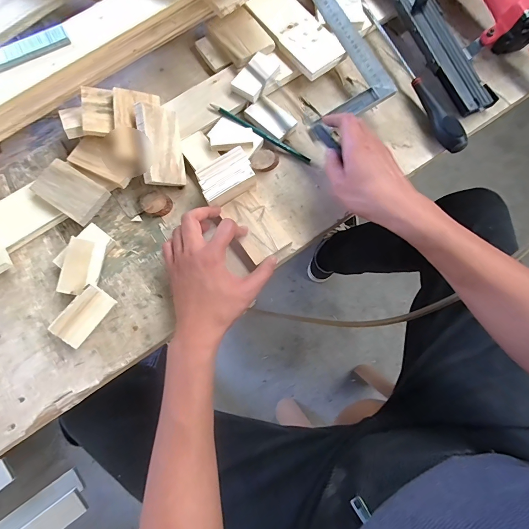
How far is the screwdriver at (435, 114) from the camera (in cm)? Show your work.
Opposite edges: (364, 4), (461, 150)
Actual span across the line of sight ≈ 26.3 cm
Span in the image = √((461 − 364)² + (150 − 4)²) = 175 px
Focal length ≈ 320 px
Depth = focal length × actual span / span in the image = 320 × 26.3 / 175 = 48.1 cm
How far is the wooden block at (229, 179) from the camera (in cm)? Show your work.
Opposite edges: (201, 191), (250, 162)
Actual span across the line of sight ≈ 7.6 cm
Span in the image = √((250 − 201)² + (191 − 162)²) = 57 px
Depth = focal length × actual span / span in the image = 320 × 7.6 / 57 = 42.7 cm
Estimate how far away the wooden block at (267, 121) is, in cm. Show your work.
Opposite edges: (251, 104), (291, 133)
Actual span across the line of sight ≈ 7.3 cm
Span in the image = √((291 − 251)² + (133 − 104)²) = 49 px
Depth = focal length × actual span / span in the image = 320 × 7.3 / 49 = 47.7 cm
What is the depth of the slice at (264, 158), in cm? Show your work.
Opposite edges: (249, 160), (279, 160)
Actual span across the line of sight ≈ 4.3 cm
Span in the image = 279 − 249 = 30 px
Depth = focal length × actual span / span in the image = 320 × 4.3 / 30 = 45.9 cm
